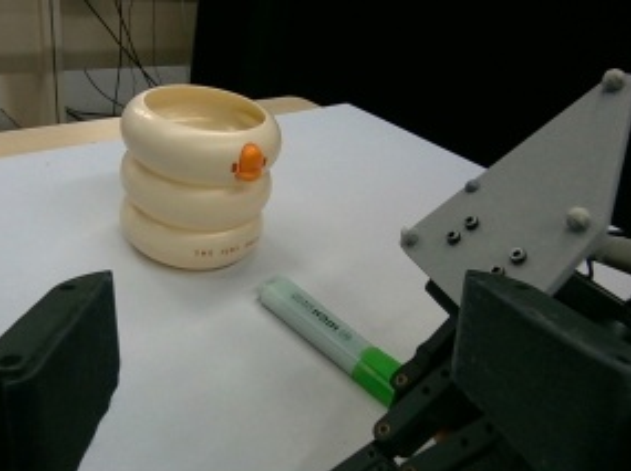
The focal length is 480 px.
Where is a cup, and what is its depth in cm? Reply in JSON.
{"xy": [198, 175], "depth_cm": 27.9}
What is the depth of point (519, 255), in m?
0.134
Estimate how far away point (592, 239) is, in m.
0.122
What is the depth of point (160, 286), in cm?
31.3
